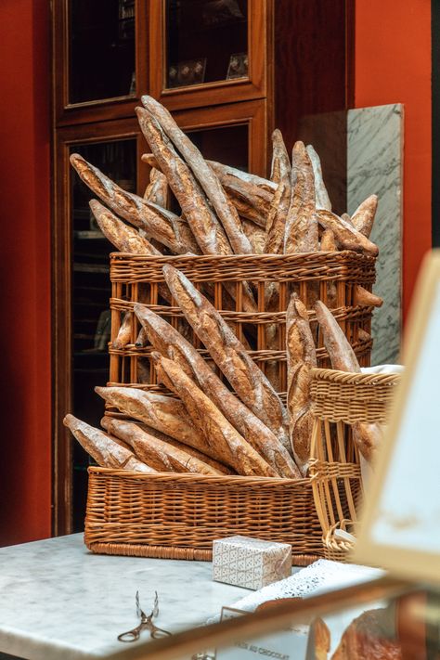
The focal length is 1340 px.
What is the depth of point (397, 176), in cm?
430.4
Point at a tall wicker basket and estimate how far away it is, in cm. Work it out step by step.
Location: (342, 448)
Edge pixels: (329, 558), (351, 374)
Apparent span = √((351 - 329)² + (558 - 374)²) = 185 px
Actual span ≈ 39.9 cm
Depth = focal length · actual span / apparent span = 1340 · 39.9 / 185 = 289.0 cm
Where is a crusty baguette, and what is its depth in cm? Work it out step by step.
Location: (228, 355)
Edge pixels: (165, 265), (288, 449)
Apparent span = √((288 - 165)² + (449 - 265)²) = 221 px
Actual span ≈ 53.2 cm
Depth = focal length · actual span / apparent span = 1340 · 53.2 / 221 = 322.6 cm
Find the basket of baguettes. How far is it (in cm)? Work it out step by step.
Location: (217, 346)
Edge pixels: (187, 558), (277, 131)
Apparent span = √((277 - 187)² + (558 - 131)²) = 436 px
Actual span ≈ 106.2 cm
Depth = focal length · actual span / apparent span = 1340 · 106.2 / 436 = 326.4 cm
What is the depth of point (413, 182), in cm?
430.2
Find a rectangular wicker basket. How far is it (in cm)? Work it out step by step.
Location: (196, 513)
Edge pixels: (86, 511), (317, 517)
Apparent span = √((317 - 86)² + (517 - 511)²) = 231 px
Actual span ≈ 54.1 cm
Depth = focal length · actual span / apparent span = 1340 · 54.1 / 231 = 313.8 cm
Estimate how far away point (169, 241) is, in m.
3.455
